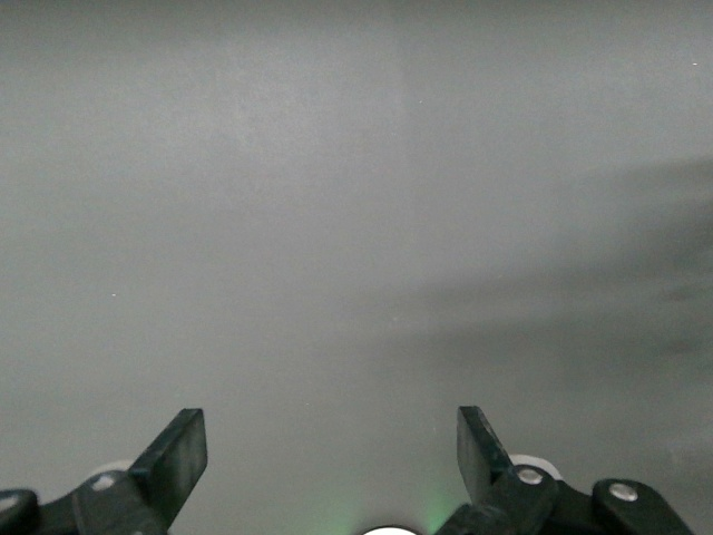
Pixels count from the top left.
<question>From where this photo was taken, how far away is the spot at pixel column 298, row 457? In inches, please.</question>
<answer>about 26.0 in</answer>
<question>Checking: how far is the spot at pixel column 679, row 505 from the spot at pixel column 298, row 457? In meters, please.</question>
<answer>about 0.597 m</answer>
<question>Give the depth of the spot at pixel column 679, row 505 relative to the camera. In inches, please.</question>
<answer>about 26.3 in</answer>
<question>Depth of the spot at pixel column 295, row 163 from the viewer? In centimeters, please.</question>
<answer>about 57.0 cm</answer>
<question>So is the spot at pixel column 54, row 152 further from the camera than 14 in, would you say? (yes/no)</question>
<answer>yes</answer>
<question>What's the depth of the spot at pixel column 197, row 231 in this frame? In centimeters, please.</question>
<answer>about 59.0 cm</answer>
